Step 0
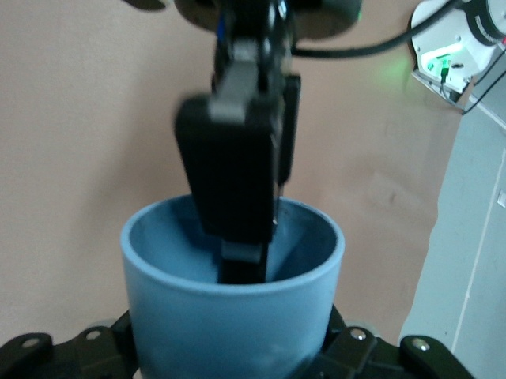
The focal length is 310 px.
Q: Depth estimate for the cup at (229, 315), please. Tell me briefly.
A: Estimated at 8.1 cm.
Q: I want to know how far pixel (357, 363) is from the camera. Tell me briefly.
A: Maybe 9.1 cm.
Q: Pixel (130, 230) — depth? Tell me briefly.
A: Roughly 10.0 cm from the viewpoint.
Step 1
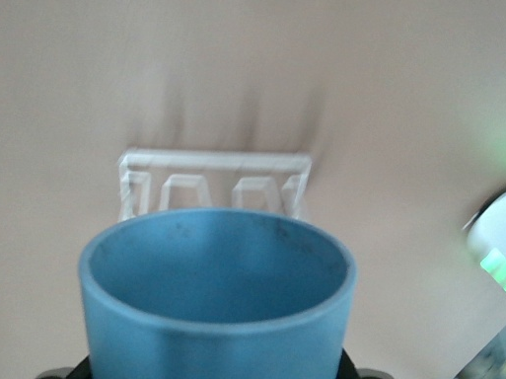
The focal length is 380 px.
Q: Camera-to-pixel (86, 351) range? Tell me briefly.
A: About 71.0 cm.
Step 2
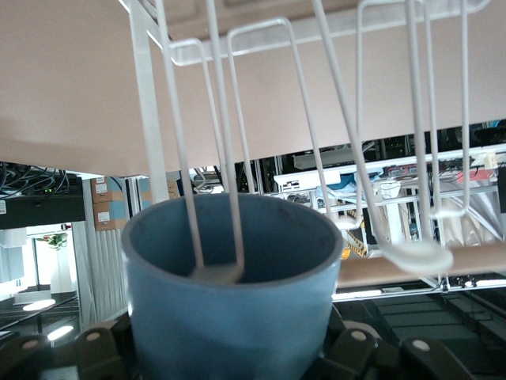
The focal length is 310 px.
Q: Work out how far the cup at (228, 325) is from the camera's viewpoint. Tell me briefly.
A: About 7.3 cm from the camera.
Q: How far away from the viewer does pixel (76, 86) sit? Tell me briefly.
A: I'd say 27.6 cm.
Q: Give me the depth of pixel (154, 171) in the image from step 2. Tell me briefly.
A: Pixel (154, 171) in the image from step 2 sits about 17.4 cm away.
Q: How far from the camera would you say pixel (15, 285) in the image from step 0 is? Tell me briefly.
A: It's 37.7 cm away.
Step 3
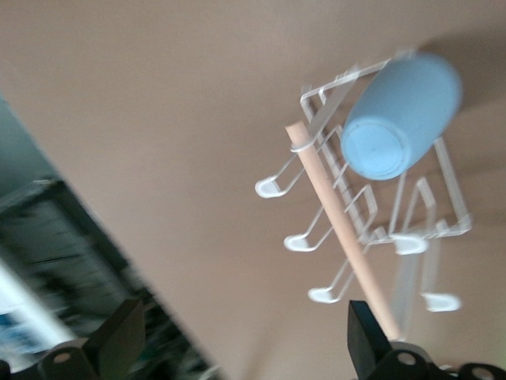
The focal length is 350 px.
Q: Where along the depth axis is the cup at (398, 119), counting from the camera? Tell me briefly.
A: 23.1 cm.
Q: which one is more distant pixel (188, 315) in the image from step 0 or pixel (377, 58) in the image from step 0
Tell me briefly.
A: That would be pixel (377, 58) in the image from step 0.
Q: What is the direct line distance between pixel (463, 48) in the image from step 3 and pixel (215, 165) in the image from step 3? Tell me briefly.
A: About 36.1 cm.
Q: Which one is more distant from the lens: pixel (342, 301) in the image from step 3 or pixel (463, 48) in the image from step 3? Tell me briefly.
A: I'd go with pixel (342, 301) in the image from step 3.
